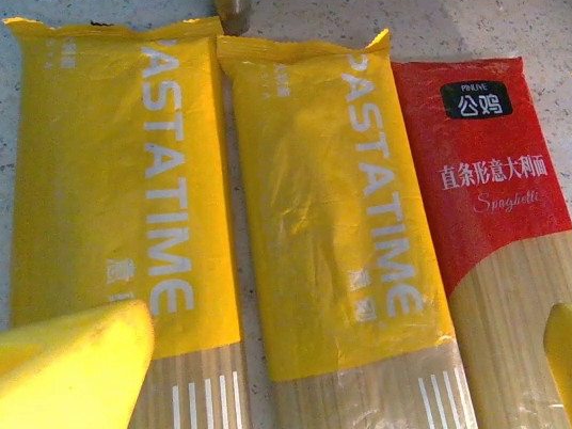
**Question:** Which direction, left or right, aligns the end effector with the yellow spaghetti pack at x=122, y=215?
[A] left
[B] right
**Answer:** A

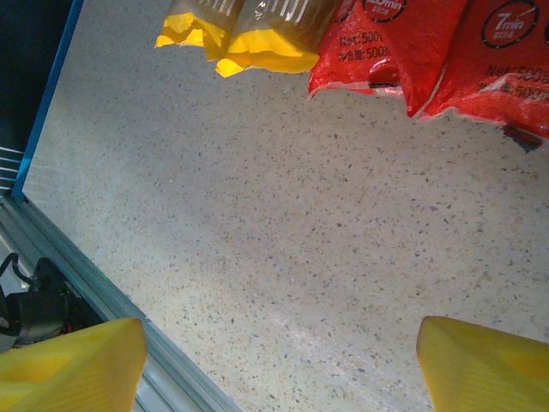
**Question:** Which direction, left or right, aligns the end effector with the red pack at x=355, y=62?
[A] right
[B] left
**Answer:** A

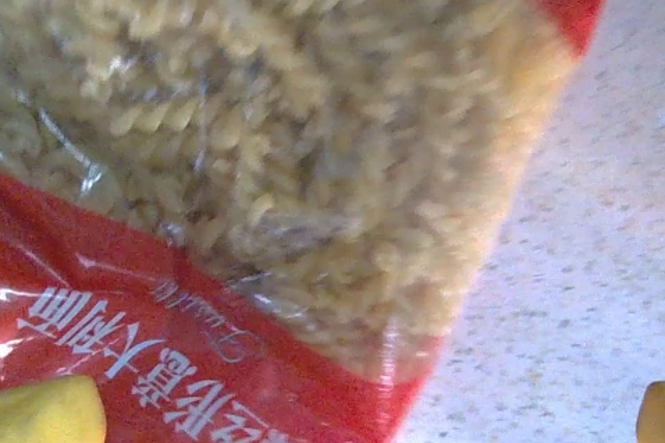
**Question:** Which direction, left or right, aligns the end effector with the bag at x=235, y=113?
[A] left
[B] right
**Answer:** A

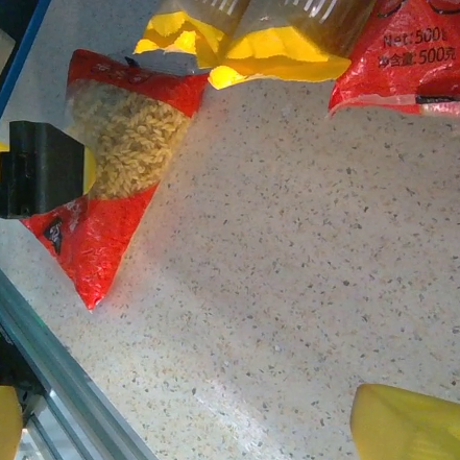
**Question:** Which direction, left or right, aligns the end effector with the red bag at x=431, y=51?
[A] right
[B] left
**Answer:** A

